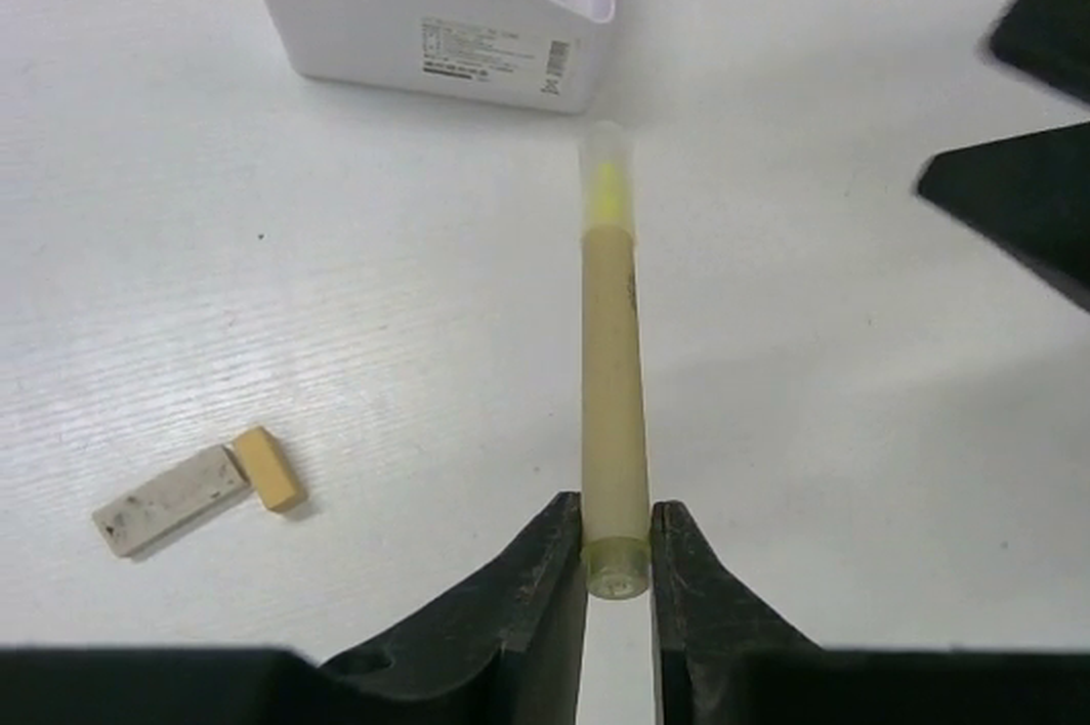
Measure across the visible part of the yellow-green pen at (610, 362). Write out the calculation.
Actual size: about 1.1 cm
Opposite edges: (583, 362), (641, 362)
Apparent size = 641 - 583 = 58 px
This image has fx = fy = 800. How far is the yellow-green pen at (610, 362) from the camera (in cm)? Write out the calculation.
Depth = focal length * actual size / apparent size = 800 * 1.1 / 58 = 15.2 cm
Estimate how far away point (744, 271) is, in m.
0.40
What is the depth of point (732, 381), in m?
0.39
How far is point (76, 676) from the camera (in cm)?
3.3
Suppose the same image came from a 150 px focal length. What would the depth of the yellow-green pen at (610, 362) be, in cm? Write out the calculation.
Depth = focal length * actual size / apparent size = 150 * 1.1 / 58 = 2.8 cm
